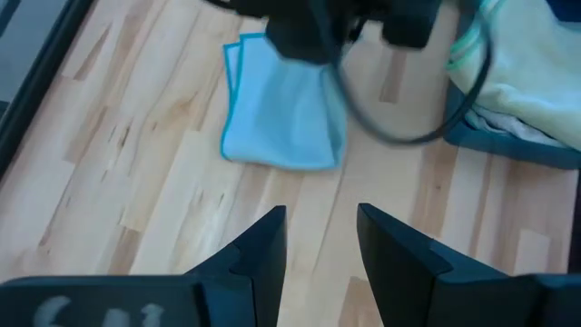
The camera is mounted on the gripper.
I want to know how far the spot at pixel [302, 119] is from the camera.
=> 39.4 cm.
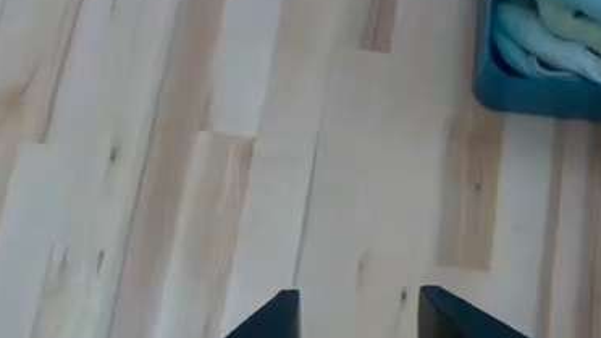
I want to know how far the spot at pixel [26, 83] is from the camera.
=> 41.0 cm.
